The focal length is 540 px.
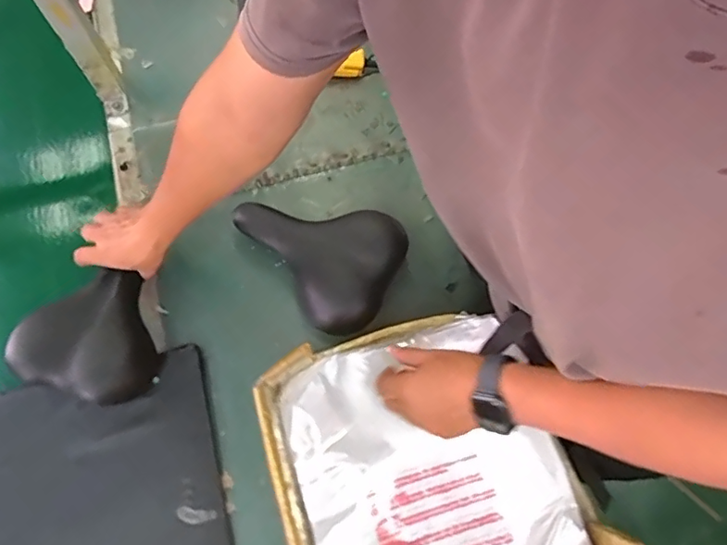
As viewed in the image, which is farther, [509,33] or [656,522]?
[656,522]

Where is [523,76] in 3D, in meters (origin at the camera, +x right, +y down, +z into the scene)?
(0.085, -0.106, 0.287)

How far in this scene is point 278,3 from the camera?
343 millimetres

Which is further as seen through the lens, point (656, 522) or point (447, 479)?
point (656, 522)

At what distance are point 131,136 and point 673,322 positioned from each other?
0.818 metres

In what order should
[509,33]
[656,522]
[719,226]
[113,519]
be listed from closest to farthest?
[719,226], [509,33], [113,519], [656,522]

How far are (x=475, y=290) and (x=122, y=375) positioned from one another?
505mm

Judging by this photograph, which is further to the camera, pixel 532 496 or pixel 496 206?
pixel 532 496

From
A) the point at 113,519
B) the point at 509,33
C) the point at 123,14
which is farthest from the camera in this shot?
the point at 123,14

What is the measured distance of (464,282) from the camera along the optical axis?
81.0 centimetres

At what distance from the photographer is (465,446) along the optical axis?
0.685 meters

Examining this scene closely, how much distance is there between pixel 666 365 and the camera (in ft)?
1.131

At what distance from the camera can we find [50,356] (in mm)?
661

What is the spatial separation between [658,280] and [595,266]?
0.046 metres

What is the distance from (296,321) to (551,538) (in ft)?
1.355

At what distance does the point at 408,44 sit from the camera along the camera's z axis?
33.3 cm

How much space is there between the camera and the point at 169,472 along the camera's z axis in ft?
2.354

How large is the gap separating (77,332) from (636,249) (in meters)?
0.649

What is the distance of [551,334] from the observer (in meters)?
0.451

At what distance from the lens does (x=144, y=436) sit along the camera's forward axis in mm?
722

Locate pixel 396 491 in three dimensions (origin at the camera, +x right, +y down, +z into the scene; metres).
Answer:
(0.036, 0.257, 0.665)

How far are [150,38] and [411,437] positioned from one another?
0.795 m

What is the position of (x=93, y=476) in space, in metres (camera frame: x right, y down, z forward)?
(-0.353, 0.264, 0.696)
